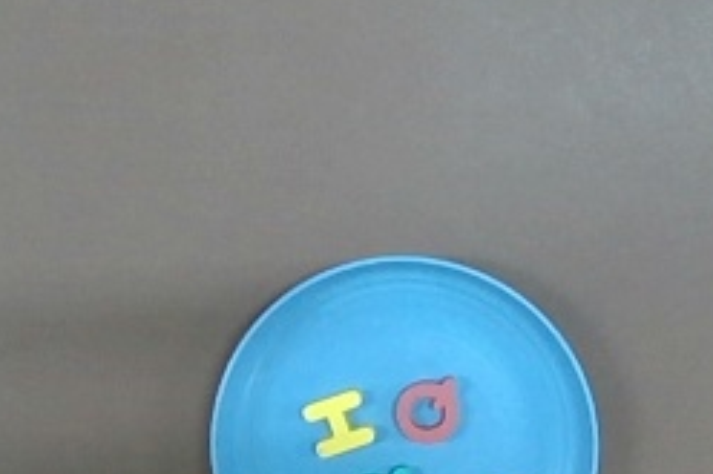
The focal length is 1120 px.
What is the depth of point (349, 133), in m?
0.57
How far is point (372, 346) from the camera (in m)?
0.58
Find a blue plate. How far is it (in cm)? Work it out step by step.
Position in the image: (406, 432)
Endpoints: (211, 445), (596, 445)
Size in the image = 596 - 211 = 385 px
Actual size ~ 19.6 cm
Distance = focal length * actual size / size in the image = 1120 * 19.6 / 385 = 57.0 cm
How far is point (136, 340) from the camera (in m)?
0.59
